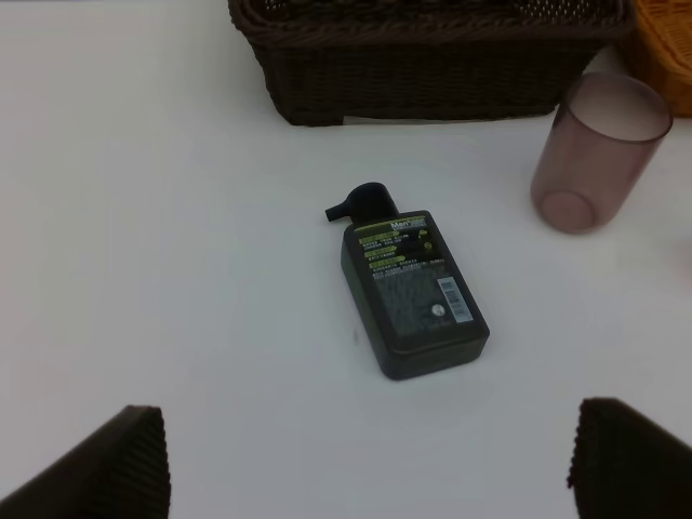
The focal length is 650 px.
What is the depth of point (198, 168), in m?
0.501
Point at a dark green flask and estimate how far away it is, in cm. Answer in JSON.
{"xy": [411, 293], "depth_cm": 39.5}
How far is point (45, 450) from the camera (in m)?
0.361
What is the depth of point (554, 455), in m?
0.377
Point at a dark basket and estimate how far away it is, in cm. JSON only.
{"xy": [431, 76], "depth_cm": 49.5}
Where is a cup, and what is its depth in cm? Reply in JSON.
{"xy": [597, 152], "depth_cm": 41.2}
